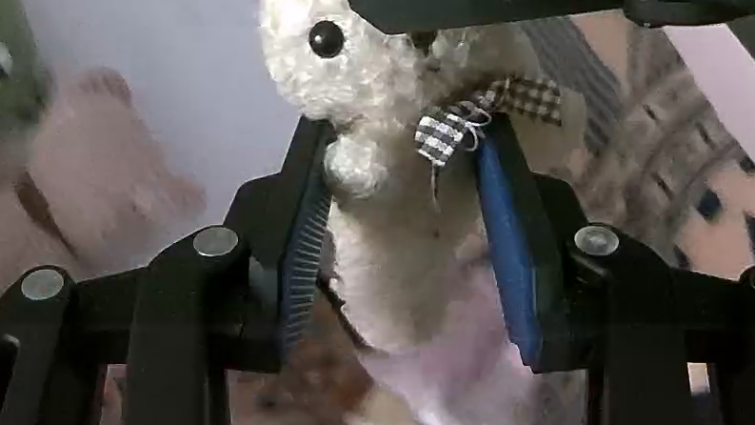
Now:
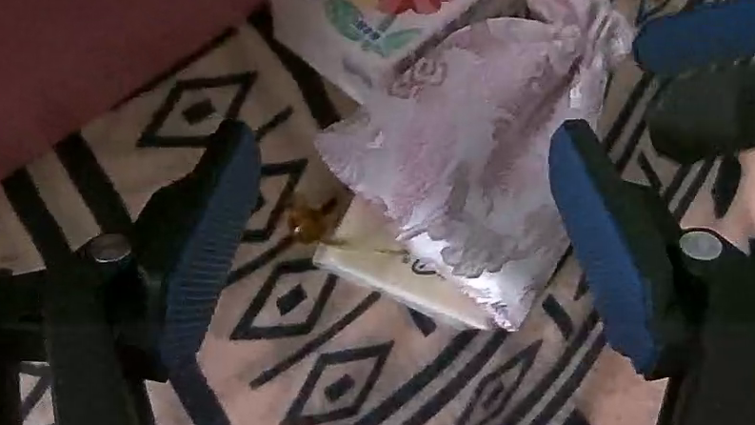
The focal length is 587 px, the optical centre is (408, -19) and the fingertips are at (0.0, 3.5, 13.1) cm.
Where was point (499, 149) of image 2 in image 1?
[480, 356]
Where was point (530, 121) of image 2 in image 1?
[499, 338]
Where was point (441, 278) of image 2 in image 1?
out of view
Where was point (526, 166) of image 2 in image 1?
[500, 366]
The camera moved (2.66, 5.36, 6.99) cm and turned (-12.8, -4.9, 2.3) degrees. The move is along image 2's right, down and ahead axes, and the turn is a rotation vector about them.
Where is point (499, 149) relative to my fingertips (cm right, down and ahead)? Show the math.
Match in image 1: (480, 356)
Lens distortion: too large to triangulate
Estimated depth ≈ 13.9 cm
Right of the camera = (x − centre x) × depth / focal length = (499 − 408) × 13.9 / 587 = 2.2 cm
Down from the camera = (y − centre y) × depth / focal length = (149 − (-19)) × 13.9 / 587 = 4.0 cm
Offset = (right, down, depth) − fingertips = (2.2, 4.0, 13.9) − (0.0, 3.5, 13.1) = (2.2, 0.5, 0.8) cm
Between the fingers? maybe
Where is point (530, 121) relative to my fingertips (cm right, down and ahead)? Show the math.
Match in image 1: (499, 338)
Lens distortion: too large to triangulate
Estimated depth ≈ 14.6 cm
Right of the camera ≈ 3.2 cm
Down from the camera ≈ 3.6 cm
Offset = (right, down, depth) − fingertips = (3.2, 3.6, 14.6) − (0.0, 3.5, 13.1) = (3.2, 0.1, 1.5) cm
Between the fingers? maybe
